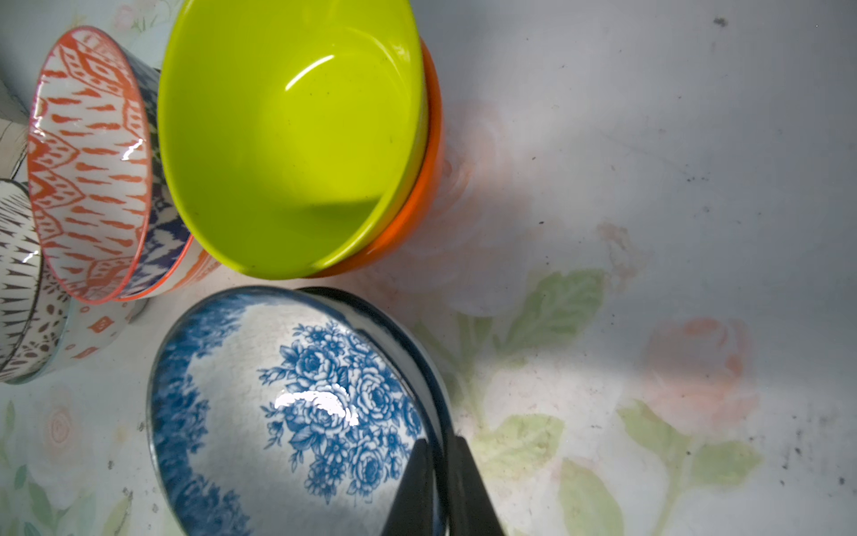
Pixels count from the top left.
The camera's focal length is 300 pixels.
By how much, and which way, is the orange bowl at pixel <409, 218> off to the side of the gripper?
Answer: 0.009 m left.
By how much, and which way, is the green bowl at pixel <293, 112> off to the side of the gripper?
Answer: 0.065 m left.
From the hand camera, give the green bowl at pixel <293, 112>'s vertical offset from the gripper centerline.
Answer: 0.089 m up.
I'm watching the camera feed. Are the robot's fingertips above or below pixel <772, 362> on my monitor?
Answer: Below.
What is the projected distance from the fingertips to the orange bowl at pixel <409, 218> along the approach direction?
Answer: 0.046 m.
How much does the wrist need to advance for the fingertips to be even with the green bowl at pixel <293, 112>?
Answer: 0.092 m.
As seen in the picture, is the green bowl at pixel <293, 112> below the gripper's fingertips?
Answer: No.
